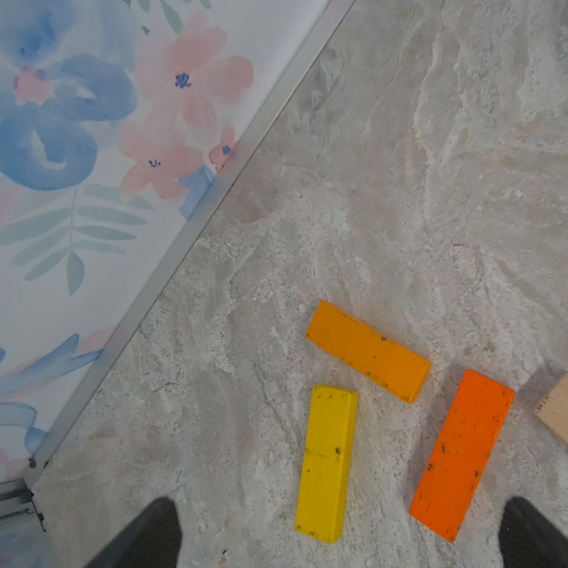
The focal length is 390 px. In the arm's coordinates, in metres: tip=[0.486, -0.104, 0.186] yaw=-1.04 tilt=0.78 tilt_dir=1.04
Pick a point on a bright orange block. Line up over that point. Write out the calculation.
Bright orange block: at (476, 416)
Spot straight below the gripper: (456, 430)
Offset right in the picture ≈ 0.012 m
Offset up in the picture ≈ 0.008 m
Picture right, in the arm's axes = (cos(yaw), sin(yaw)) = (cos(-1.04), sin(-1.04)) = (0.506, -0.862)
Picture up, in the arm's axes = (-sin(yaw), cos(yaw)) = (0.862, 0.506)
Move = offset right * picture right + offset up * picture up = 0.012 * (0.506, -0.862) + 0.008 * (0.862, 0.506) = (0.013, -0.006) m
Goal = tip + move = (0.486, -0.104) + (0.013, -0.006) = (0.499, -0.110) m
Length of the move = sqrt(0.013^2 + (-0.006)^2) = 0.014 m
Lined up already (within 0.02 m)? 0.014 < 0.02, so yes
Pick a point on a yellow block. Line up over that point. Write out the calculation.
Yellow block: at (324, 480)
Spot straight below the gripper: (456, 430)
Offset right in the picture ≈ -0.086 m
Offset up in the picture ≈ -0.033 m
Picture right, in the arm's axes = (cos(yaw), sin(yaw)) = (cos(-1.04), sin(-1.04)) = (0.506, -0.862)
Picture up, in the arm's axes = (-sin(yaw), cos(yaw)) = (0.862, 0.506)
Move = offset right * picture right + offset up * picture up = -0.086 * (0.506, -0.862) + (-0.033) * (0.862, 0.506) = (-0.072, 0.057) m
Goal = tip + move = (0.486, -0.104) + (-0.072, 0.057) = (0.414, -0.047) m
Length of the move = sqrt((-0.072)^2 + 0.057^2) = 0.092 m
Lined up already (within 0.02 m)? 0.092 >= 0.02, so no
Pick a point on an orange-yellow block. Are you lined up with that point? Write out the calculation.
Orange-yellow block: at (394, 367)
Spot straight below the gripper: (456, 430)
Offset right in the picture ≈ -0.037 m
Offset up in the picture ≈ 0.034 m
Picture right, in the arm's axes = (cos(yaw), sin(yaw)) = (cos(-1.04), sin(-1.04)) = (0.506, -0.862)
Picture up, in the arm's axes = (-sin(yaw), cos(yaw)) = (0.862, 0.506)
Move = offset right * picture right + offset up * picture up = -0.037 * (0.506, -0.862) + 0.034 * (0.862, 0.506) = (0.011, 0.049) m
Goal = tip + move = (0.486, -0.104) + (0.011, 0.049) = (0.497, -0.055) m
Length of the move = sqrt(0.011^2 + 0.049^2) = 0.050 m
Lined up (within 0.02 m)? 0.050 >= 0.02, so no
